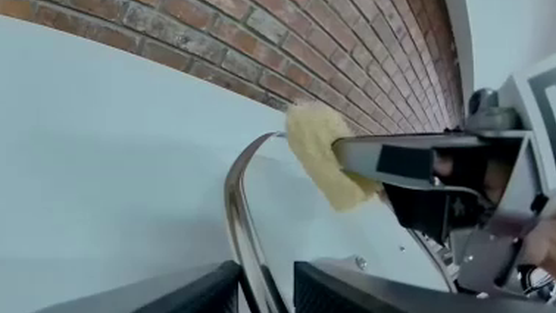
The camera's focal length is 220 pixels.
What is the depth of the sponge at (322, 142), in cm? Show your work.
True size ≈ 9.8 cm
Edge pixels: (301, 102), (357, 207)
Size in pixels = sqrt((357 - 301)^2 + (207 - 102)^2) = 119 px
Distance from the camera = focal length * true size / size in pixels = 220 * 9.8 / 119 = 18.1 cm
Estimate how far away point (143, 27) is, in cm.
40.7
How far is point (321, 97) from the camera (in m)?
0.78
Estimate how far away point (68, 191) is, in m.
0.13
